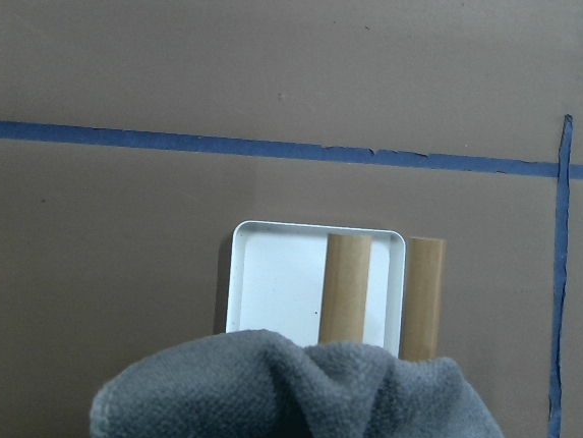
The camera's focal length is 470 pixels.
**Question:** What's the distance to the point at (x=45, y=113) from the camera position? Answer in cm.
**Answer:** 27.6 centimetres.

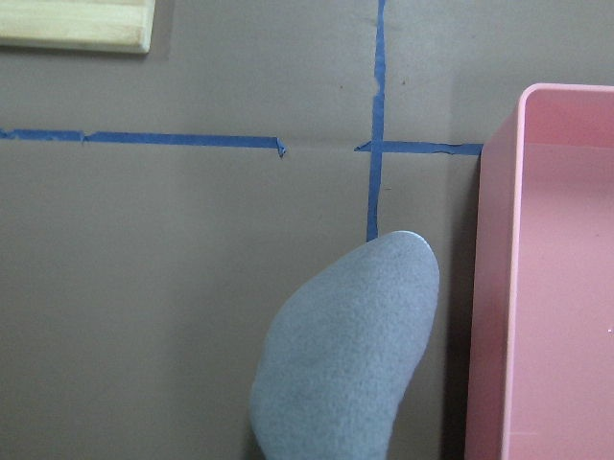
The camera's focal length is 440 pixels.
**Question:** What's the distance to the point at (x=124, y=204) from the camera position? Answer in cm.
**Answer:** 40.4 centimetres.

